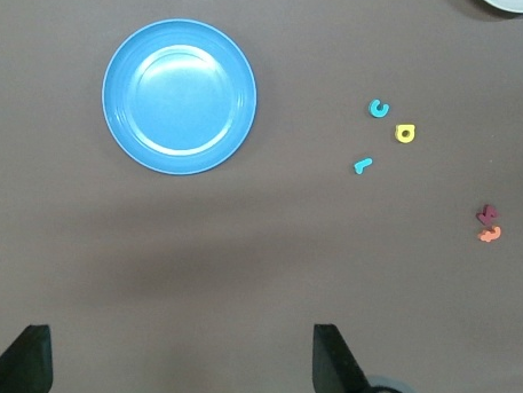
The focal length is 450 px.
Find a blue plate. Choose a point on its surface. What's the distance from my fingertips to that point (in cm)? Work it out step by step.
Where the fingertips would meet: at (184, 334), depth: about 16.4 cm
Blue plate: at (179, 93), depth: about 58.7 cm
Ahead = object depth - fingertip depth = 58.7 - 16.4 = 42.3 cm
Right of the fingertips: about -3.3 cm
Down from the fingertips: about -15.9 cm
Total distance = sqrt(ahead^2 + right^2 + down^2) = sqrt(42.3^2 + (-3.3)^2 + (-15.9)^2) = 45.3 cm
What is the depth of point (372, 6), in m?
0.584
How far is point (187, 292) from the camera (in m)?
0.640
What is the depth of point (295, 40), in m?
0.587
